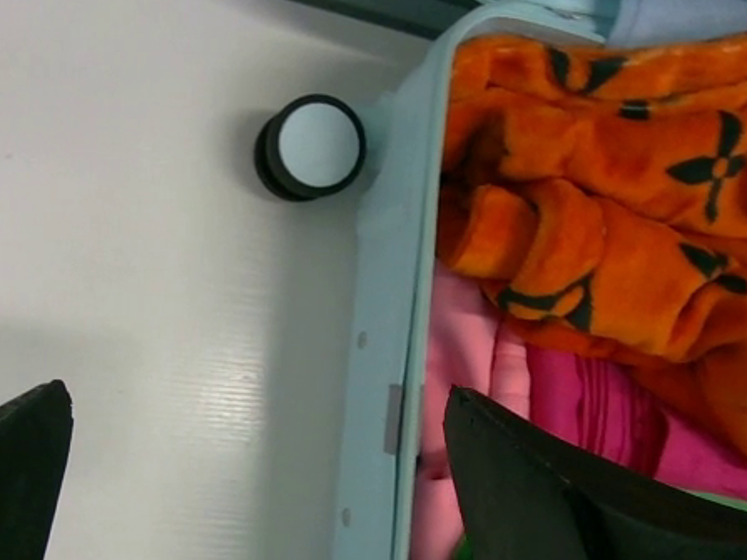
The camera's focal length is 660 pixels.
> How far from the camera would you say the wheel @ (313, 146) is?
The depth is 0.355 m.
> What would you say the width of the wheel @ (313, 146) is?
Looks like 0.066 m.
